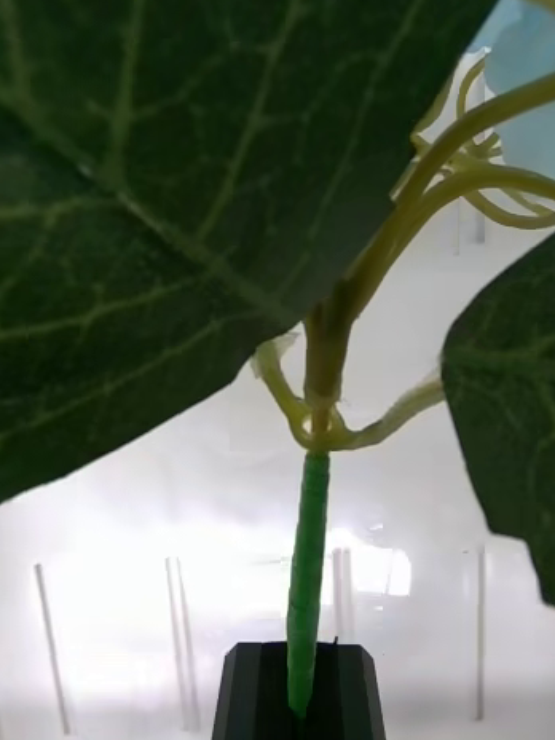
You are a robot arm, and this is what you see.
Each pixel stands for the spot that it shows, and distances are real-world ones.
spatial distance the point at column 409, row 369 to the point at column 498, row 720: 141 mm
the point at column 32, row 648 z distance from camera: 239 mm
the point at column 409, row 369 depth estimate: 206 mm
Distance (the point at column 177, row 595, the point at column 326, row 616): 54 mm
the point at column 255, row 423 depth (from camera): 213 mm
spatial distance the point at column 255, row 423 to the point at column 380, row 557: 66 mm
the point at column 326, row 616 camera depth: 229 mm
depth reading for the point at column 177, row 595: 230 mm
